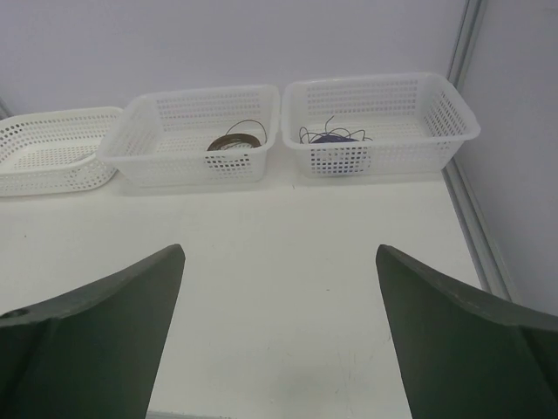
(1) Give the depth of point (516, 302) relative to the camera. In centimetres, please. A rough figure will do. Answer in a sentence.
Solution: Along the camera's viewing axis, point (516, 302) is 50cm out.
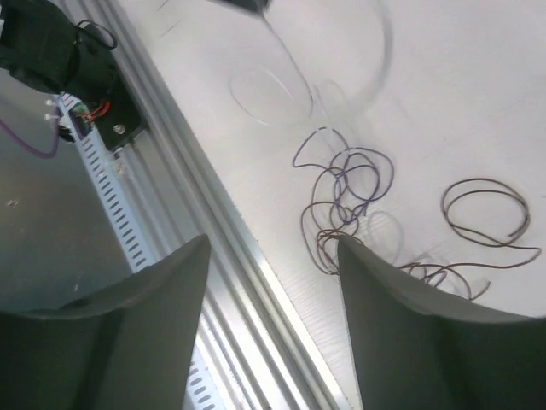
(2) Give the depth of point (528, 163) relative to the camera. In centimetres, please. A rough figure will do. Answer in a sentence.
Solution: Along the camera's viewing axis, point (528, 163) is 31cm out.
